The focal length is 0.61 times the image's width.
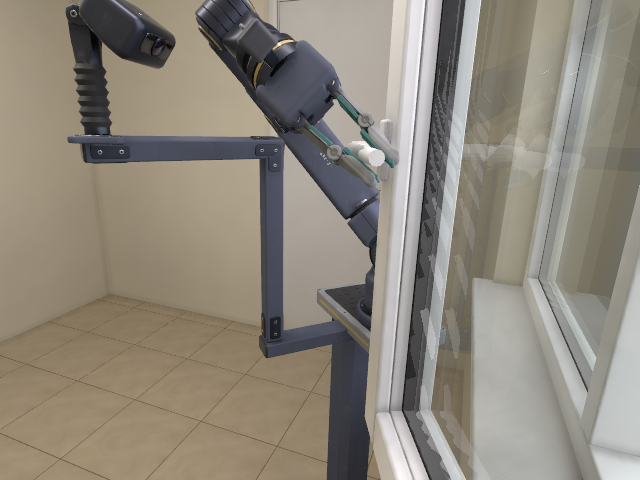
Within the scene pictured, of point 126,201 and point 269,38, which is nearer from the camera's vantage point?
point 269,38

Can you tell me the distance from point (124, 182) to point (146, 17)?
2702 millimetres

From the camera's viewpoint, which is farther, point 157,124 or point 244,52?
point 157,124

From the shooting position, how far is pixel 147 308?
9.704ft

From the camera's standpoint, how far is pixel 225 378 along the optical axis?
2.17 meters

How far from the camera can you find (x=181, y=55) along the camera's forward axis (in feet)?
7.98

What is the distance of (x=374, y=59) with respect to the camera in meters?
2.05

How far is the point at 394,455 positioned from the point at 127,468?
157.3 centimetres

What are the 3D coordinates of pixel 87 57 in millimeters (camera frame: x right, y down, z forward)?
(-265, -208, 449)

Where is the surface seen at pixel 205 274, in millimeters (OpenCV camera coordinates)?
(-812, 245, 2796)

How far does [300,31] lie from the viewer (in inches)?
84.39

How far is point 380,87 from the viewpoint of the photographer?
2070mm

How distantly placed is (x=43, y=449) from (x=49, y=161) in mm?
1799

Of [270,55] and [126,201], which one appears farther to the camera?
[126,201]

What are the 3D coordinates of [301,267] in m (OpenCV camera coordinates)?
(-0.118, 0.175, 2.508)

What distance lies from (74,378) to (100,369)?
128 mm

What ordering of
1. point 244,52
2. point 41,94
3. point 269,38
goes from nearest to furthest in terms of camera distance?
point 269,38
point 244,52
point 41,94

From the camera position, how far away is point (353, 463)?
950 mm

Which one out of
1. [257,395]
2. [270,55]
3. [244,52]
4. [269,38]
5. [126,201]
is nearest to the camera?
[269,38]

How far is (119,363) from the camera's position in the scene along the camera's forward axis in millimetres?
2276

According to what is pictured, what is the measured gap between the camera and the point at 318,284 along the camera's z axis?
8.188ft

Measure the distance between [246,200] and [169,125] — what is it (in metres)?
0.72

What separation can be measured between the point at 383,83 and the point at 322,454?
1.80 metres
